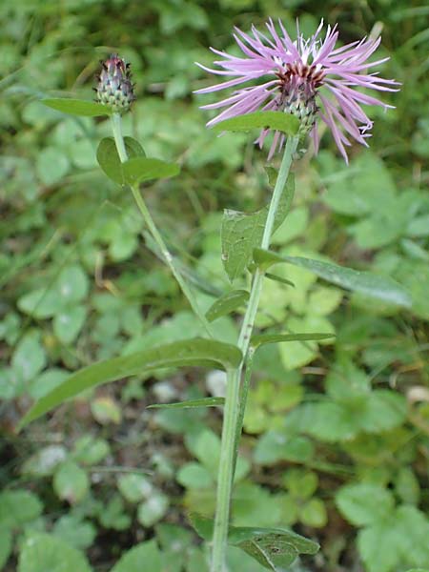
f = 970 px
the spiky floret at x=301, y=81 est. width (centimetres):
5
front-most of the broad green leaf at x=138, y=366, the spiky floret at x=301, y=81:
broad green leaf
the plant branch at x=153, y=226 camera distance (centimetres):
23
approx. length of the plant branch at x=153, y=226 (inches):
2
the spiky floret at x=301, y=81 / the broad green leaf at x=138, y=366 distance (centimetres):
9
